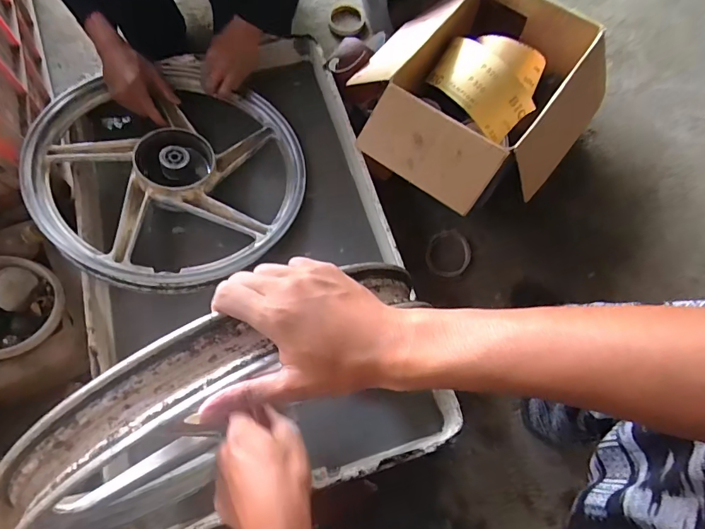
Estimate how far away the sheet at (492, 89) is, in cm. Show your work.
Opposite edges: (454, 39), (532, 112)
Physical size ≈ 18.2 cm
Size in pixels = √((532 - 454)² + (112 - 39)²) = 107 px
Focal length ≈ 420 px
Distance = focal length × physical size / size in pixels = 420 × 18.2 / 107 = 71.4 cm
